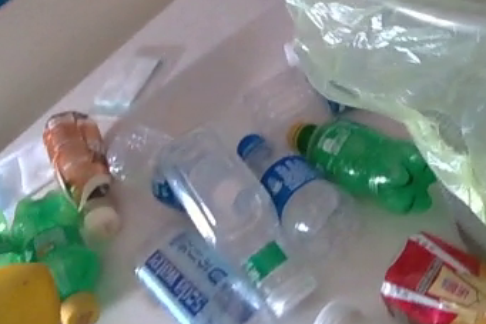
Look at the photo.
The left-right offset of the plastic bottles near (214,194) with respect to the end effector is 94 millimetres left.
From the lens, the plastic bottles near (214,194) is about 452 millimetres away.
